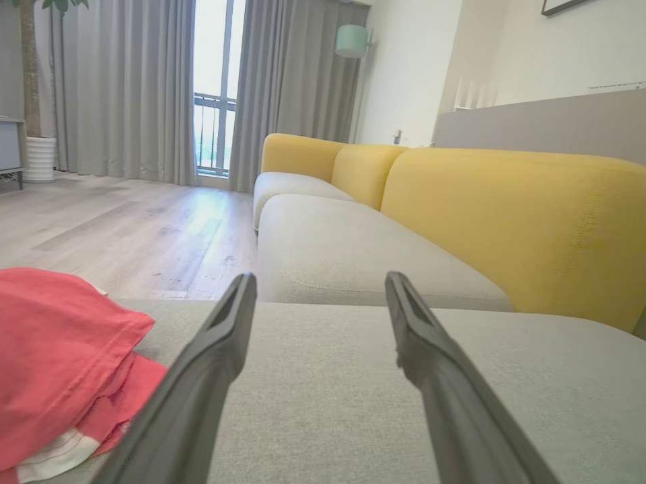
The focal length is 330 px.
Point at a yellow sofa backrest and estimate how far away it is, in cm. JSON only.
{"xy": [559, 222], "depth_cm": 71.9}
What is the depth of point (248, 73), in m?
3.296
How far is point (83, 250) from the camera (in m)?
1.463
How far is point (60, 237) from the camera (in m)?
1.573
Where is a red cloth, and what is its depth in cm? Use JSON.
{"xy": [18, 368], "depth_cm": 19.1}
